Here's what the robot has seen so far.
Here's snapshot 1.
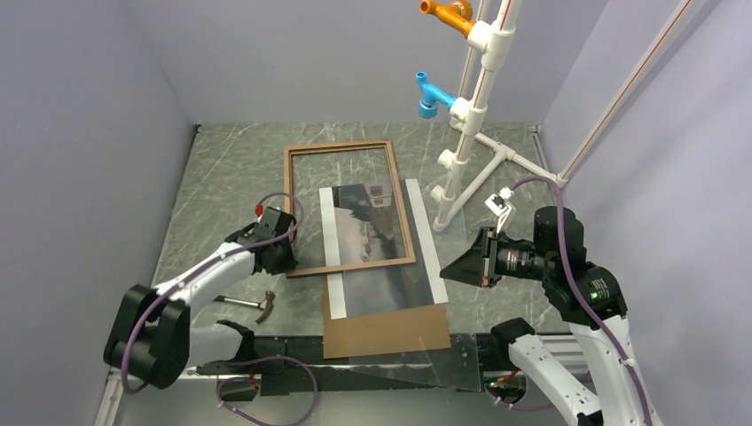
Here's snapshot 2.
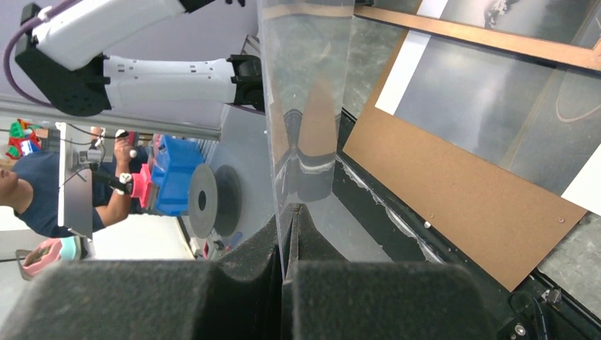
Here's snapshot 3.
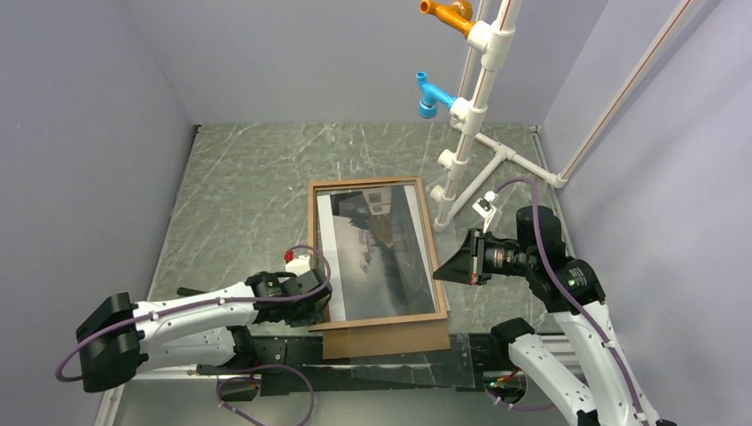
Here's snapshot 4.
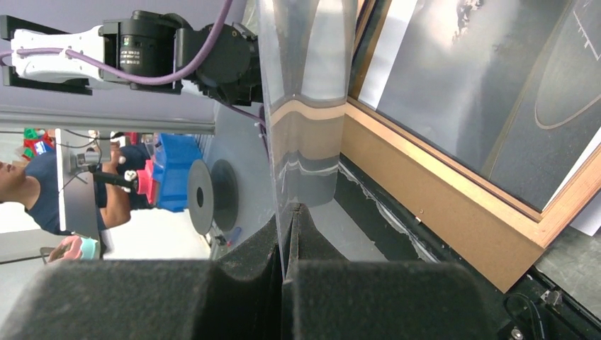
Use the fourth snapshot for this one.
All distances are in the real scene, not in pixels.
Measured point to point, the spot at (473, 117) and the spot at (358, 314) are 346 mm apart.
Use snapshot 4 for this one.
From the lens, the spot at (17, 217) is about 2661 mm away.
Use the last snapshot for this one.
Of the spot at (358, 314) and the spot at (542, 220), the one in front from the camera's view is the spot at (358, 314).
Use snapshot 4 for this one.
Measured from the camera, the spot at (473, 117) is 322 mm away.
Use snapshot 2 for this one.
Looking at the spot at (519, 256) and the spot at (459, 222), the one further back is the spot at (459, 222).
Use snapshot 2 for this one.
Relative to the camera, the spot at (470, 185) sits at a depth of 364 mm.
